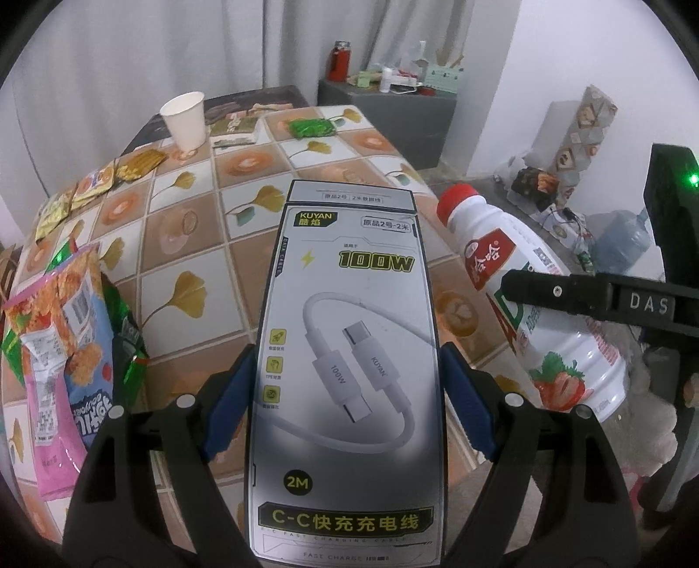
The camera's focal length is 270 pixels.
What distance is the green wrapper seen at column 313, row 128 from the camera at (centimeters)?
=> 36.4 centimeters
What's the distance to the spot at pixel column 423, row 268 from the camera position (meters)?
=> 0.133 meters
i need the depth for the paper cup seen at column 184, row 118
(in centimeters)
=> 28.4 centimeters
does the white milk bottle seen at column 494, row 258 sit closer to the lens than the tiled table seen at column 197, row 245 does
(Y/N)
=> Y
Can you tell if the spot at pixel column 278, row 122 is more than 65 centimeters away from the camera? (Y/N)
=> N
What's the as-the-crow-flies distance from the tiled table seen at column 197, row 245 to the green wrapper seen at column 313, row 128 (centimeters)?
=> 25.6 centimeters
